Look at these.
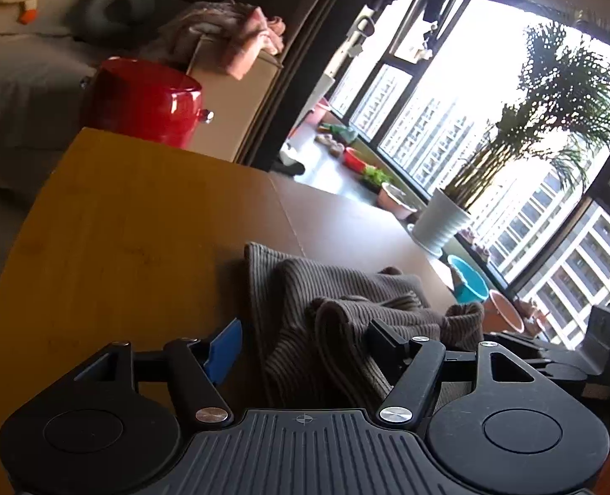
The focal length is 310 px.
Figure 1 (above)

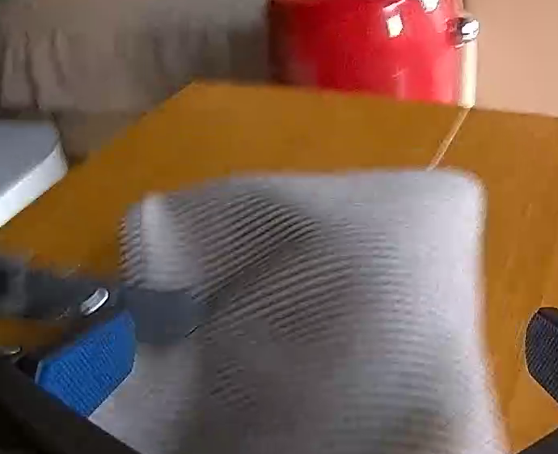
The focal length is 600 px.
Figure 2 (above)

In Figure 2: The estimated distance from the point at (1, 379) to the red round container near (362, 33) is 0.64 m.
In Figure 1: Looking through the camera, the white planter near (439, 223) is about 1.87 m away.
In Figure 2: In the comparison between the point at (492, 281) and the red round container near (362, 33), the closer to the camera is the point at (492, 281).
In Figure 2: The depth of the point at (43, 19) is 1.36 m.
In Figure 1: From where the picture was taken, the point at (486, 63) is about 1.99 m away.
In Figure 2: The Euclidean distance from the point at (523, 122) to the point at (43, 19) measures 1.29 m.
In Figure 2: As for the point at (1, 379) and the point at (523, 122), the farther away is the point at (523, 122).
